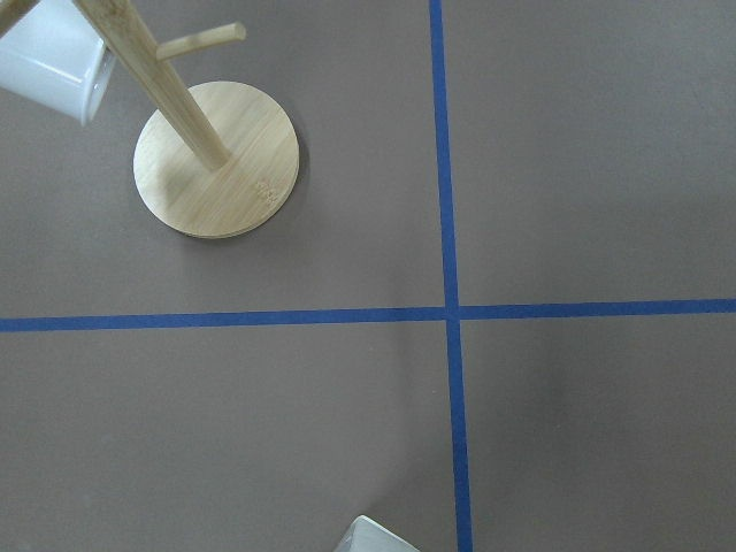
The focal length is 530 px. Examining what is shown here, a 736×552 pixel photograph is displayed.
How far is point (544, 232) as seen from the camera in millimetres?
401

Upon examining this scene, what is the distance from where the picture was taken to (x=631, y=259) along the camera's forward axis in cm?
39.4

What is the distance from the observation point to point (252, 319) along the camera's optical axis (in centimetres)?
39.7

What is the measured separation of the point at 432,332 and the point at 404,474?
10.0cm

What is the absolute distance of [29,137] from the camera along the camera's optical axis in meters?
0.43

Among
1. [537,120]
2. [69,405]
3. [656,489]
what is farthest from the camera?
[537,120]

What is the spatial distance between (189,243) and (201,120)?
0.331 ft

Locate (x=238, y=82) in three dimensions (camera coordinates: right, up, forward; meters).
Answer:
(-0.106, 0.161, 0.436)

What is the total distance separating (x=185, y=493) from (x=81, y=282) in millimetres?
177

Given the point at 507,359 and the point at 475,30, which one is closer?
the point at 507,359

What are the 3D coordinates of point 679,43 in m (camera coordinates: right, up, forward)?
(0.249, 0.190, 0.427)

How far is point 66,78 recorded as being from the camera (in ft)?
0.94

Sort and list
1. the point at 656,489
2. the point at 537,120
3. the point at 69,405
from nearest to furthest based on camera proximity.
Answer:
1. the point at 656,489
2. the point at 69,405
3. the point at 537,120

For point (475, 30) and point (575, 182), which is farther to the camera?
point (475, 30)

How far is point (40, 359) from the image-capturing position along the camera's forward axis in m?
0.40

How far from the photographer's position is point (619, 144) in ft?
1.35

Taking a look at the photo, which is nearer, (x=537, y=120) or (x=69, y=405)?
(x=69, y=405)

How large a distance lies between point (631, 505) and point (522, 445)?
8.1 centimetres

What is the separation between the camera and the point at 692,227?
397 millimetres

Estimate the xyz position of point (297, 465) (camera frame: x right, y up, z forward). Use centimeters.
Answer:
(-5.0, -13.0, 37.5)

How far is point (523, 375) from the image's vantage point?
0.38 metres

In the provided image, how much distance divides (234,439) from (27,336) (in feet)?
0.58

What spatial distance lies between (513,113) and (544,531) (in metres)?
0.31
